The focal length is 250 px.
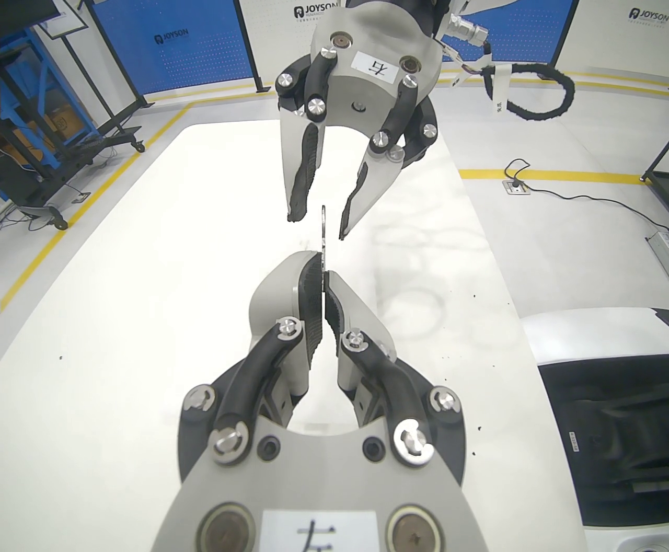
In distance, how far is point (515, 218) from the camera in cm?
123.9

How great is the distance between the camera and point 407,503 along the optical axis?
5.2cm

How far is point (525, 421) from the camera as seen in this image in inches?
7.95

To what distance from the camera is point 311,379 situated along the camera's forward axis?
0.23 metres

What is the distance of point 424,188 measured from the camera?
0.39 metres

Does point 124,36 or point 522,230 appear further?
point 124,36

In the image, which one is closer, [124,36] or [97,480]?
[97,480]

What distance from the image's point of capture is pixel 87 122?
226.0cm

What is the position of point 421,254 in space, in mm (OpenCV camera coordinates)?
(122, -28, 315)

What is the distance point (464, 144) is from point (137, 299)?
2.05 m

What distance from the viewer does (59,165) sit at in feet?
6.07

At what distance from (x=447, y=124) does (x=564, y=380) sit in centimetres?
195.6

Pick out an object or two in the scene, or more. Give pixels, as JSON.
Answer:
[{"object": "key", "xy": [324, 230]}]

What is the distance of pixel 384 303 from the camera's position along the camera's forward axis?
0.28m

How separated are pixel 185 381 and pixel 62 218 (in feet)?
7.62

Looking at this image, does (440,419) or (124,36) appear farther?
(124,36)

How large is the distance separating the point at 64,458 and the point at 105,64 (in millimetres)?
3902

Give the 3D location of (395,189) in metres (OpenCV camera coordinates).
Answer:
(0.112, -0.139, 0.395)
